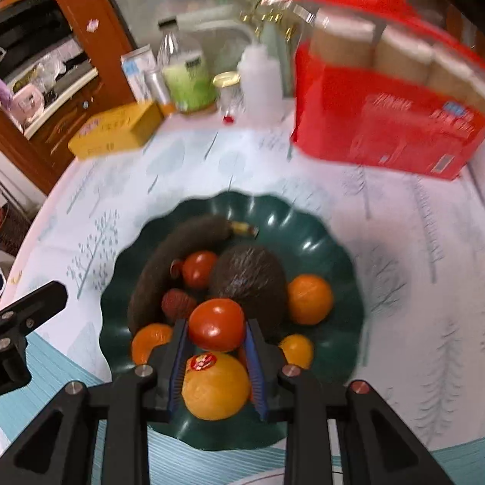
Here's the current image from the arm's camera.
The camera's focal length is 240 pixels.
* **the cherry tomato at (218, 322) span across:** 3 centimeters
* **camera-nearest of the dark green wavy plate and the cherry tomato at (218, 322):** the cherry tomato
